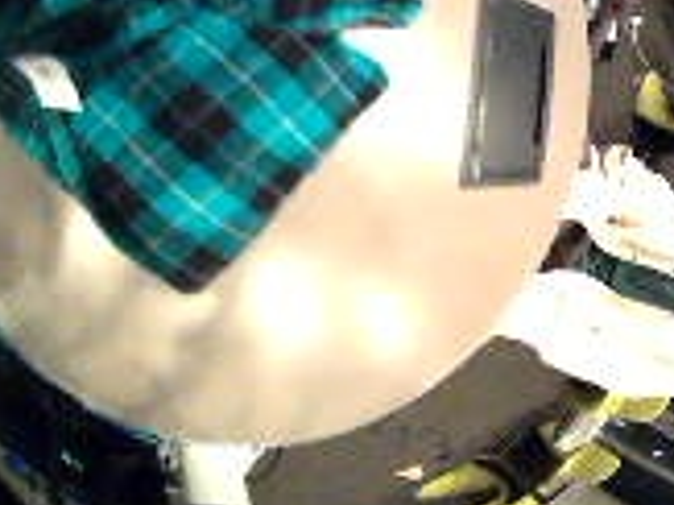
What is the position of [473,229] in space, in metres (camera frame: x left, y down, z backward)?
(-0.153, -0.018, -0.343)

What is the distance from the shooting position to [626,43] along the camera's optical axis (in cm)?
103.5

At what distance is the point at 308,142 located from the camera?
0.692 ft

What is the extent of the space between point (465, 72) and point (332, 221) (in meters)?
0.198

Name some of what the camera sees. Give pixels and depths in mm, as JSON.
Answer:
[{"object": "round table", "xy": [415, 266], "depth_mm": 341}]

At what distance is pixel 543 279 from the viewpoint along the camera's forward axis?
23.94 inches

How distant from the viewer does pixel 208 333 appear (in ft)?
1.050

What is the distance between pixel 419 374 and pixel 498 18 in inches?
17.79

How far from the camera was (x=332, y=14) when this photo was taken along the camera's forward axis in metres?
0.164

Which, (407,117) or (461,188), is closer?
(407,117)

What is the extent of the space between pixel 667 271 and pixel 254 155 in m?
0.812

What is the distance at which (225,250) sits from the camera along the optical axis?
23.8 centimetres

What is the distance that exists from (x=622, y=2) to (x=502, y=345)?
1.774m

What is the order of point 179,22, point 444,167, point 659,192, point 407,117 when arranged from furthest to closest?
point 659,192 → point 444,167 → point 407,117 → point 179,22

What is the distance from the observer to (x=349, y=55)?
18.3 centimetres

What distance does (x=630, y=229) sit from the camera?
0.535m

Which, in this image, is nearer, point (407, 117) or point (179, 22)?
point (179, 22)

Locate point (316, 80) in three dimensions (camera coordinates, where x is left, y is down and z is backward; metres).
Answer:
(0.018, -0.107, -0.183)
